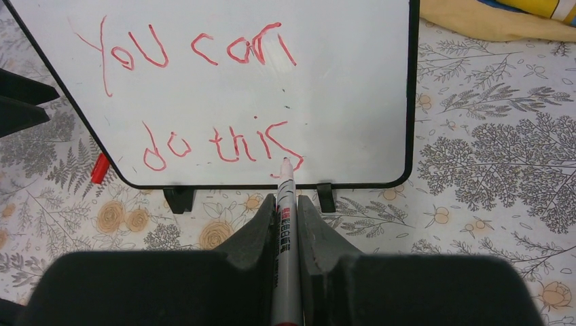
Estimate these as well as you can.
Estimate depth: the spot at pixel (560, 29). Roughly 27.5 centimeters.
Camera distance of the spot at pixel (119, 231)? Roughly 33.8 centimeters.
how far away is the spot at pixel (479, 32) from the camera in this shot Roughly 29.9 centimeters.
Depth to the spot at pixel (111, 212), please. Roughly 35.0 centimeters.
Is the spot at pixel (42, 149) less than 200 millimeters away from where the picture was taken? Nope.
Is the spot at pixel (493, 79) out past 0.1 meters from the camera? Yep.
